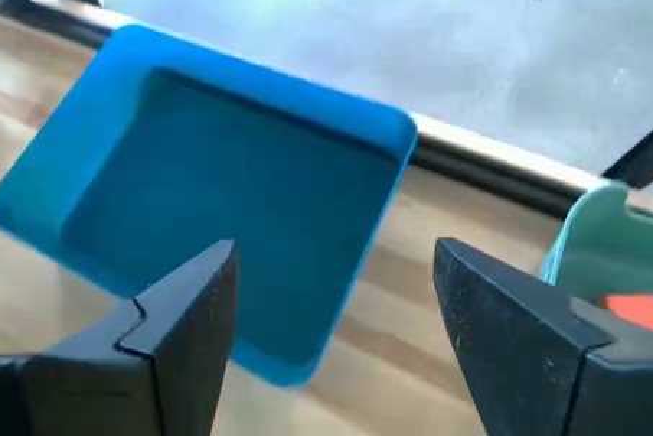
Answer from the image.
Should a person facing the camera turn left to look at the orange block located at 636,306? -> Yes.
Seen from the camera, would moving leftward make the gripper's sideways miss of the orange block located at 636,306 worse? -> Yes.
